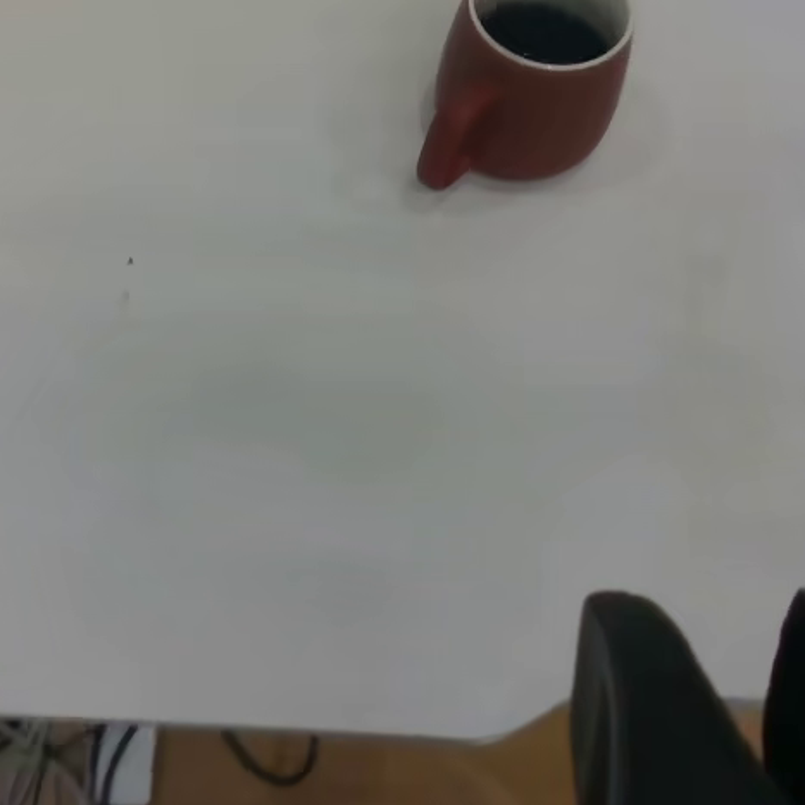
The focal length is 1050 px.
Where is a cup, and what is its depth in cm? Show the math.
Position in the image: (530, 92)
Endpoints: (435, 94), (619, 94)
Size in the image = 619 - 435 = 184 px
True size: about 9.0 cm
Depth = focal length * true size / size in the image = 1050 * 9.0 / 184 = 51.4 cm
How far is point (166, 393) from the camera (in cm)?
51.1
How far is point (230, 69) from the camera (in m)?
0.587
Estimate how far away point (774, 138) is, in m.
0.574
